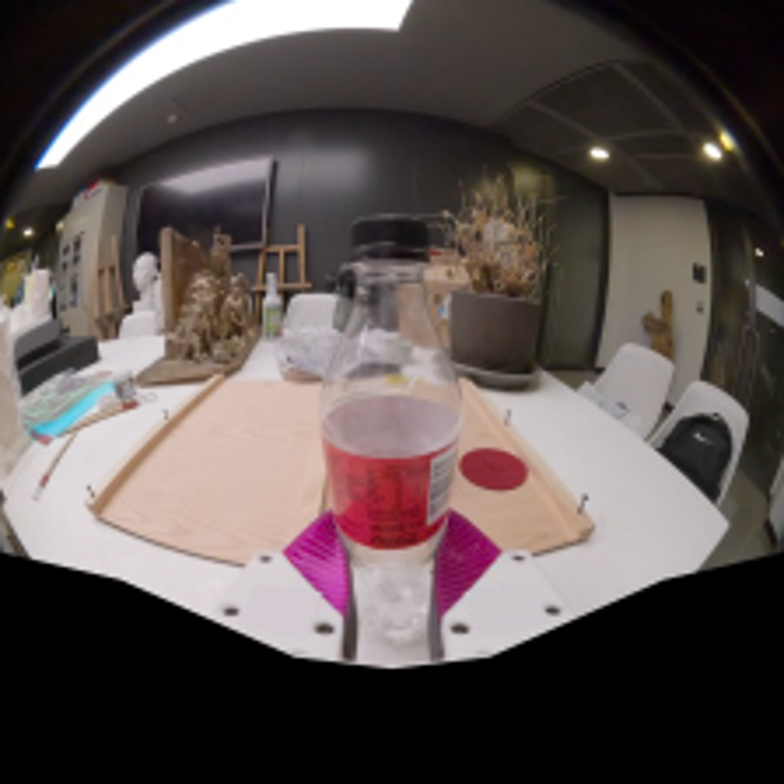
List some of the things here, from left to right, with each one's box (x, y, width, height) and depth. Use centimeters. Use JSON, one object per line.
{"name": "wooden tray", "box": [91, 378, 504, 186], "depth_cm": 32.8}
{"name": "wall-mounted television", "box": [136, 158, 137, 98], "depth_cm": 198.7}
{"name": "brown sculpture", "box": [140, 228, 119, 157], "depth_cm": 64.9}
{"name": "spray bottle", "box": [262, 273, 22, 67], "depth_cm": 90.8}
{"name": "white chair", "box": [284, 294, 52, 35], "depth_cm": 184.1}
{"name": "red round coaster", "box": [458, 448, 70, 42], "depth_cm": 37.2}
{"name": "white chair", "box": [595, 343, 81, 95], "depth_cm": 108.3}

